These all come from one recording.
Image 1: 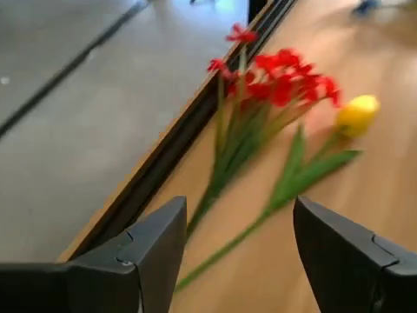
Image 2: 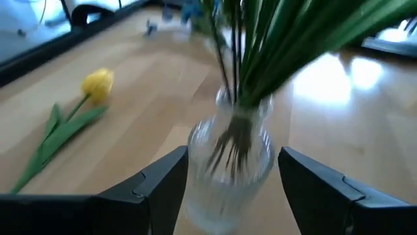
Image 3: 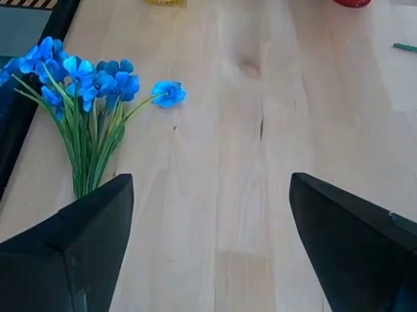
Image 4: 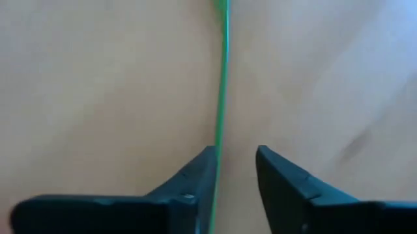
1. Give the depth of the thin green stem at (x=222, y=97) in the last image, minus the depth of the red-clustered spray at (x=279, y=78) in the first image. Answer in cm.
-16.2cm
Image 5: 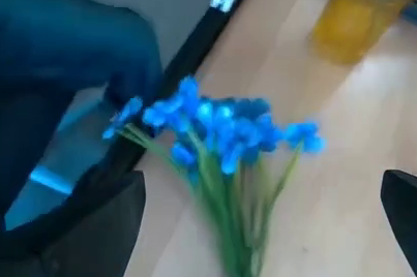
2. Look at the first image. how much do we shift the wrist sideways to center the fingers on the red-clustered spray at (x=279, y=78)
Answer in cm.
5.5cm right
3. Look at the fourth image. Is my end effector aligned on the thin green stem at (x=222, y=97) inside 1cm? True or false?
false
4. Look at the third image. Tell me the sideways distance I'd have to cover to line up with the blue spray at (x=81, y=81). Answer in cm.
10.3cm left
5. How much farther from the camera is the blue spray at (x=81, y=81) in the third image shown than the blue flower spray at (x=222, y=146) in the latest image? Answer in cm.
5.4cm
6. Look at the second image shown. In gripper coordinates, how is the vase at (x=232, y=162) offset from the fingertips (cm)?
0.2cm right; 1.0cm down; 1.0cm forward
